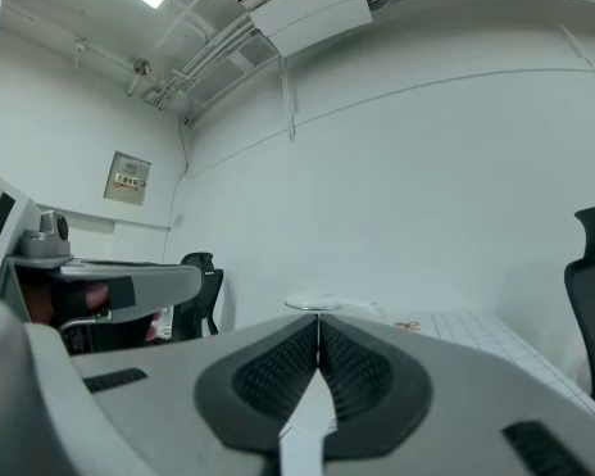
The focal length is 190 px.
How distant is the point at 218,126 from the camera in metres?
1.701

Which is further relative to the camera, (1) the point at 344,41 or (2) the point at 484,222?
(1) the point at 344,41

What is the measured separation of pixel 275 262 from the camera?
1211 millimetres

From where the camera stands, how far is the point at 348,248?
0.964 meters

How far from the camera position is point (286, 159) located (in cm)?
120.7

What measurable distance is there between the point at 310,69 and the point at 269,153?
72.4cm

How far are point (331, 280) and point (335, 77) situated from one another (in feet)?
4.260

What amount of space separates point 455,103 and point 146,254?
8.748 ft

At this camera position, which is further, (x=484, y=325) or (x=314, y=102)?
(x=314, y=102)

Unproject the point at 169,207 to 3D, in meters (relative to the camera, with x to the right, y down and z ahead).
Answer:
(-1.369, -0.305, 1.890)

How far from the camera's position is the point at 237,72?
4.867 ft

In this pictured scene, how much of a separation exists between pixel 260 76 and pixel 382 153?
1440mm

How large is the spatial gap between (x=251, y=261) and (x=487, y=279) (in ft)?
4.363

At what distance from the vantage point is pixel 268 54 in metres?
1.315

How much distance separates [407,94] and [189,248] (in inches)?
84.53

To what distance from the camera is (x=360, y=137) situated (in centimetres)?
93.1

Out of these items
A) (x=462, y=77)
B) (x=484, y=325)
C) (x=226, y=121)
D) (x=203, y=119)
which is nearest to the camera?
(x=484, y=325)

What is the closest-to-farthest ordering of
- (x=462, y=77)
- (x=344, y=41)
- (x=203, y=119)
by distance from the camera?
1. (x=462, y=77)
2. (x=344, y=41)
3. (x=203, y=119)

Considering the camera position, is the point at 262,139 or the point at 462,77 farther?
the point at 262,139

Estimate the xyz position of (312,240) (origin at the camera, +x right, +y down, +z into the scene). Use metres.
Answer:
(0.082, 0.015, 1.078)

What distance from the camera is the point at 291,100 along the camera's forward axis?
121.2 cm

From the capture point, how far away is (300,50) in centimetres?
121.4

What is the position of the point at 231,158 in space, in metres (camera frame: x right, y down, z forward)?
(-0.570, -0.660, 1.529)
